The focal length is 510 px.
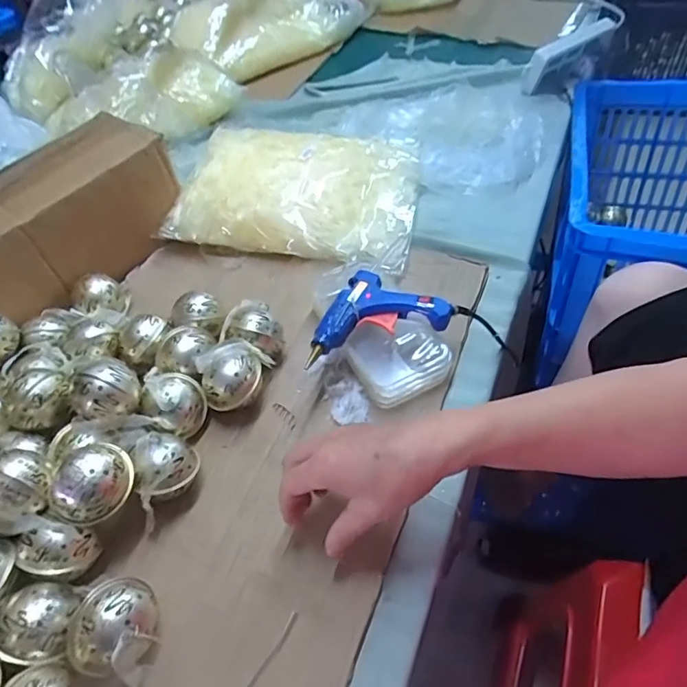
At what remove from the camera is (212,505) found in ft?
1.41

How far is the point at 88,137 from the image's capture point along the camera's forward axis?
1.998 ft

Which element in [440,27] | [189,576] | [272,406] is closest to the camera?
[189,576]

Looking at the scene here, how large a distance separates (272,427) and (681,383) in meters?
0.33

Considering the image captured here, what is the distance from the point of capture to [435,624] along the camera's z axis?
109.4 centimetres

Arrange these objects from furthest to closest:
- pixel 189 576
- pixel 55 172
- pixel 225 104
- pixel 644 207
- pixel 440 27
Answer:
pixel 440 27, pixel 644 207, pixel 225 104, pixel 55 172, pixel 189 576

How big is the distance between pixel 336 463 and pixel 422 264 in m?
0.33

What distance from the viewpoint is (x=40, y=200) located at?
0.54 m

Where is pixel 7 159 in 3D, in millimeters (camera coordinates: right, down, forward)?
(-419, -230, 641)

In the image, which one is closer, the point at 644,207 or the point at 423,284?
the point at 423,284

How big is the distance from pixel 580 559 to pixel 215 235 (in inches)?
39.94

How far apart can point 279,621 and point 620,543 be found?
980mm

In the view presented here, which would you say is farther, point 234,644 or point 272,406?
point 272,406

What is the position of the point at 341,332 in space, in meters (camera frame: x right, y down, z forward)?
(-0.002, -0.010, 0.472)

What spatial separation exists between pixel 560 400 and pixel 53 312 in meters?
0.50

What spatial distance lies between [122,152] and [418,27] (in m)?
0.81

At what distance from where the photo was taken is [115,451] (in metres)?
0.40

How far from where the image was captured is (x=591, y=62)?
2.852ft

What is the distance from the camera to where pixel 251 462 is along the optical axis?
1.494 ft

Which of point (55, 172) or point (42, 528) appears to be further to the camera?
point (55, 172)

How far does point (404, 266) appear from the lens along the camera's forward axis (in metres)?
0.60

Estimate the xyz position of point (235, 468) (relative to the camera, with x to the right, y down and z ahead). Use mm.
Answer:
(-95, 110, 452)

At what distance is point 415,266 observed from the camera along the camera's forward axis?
0.61 metres
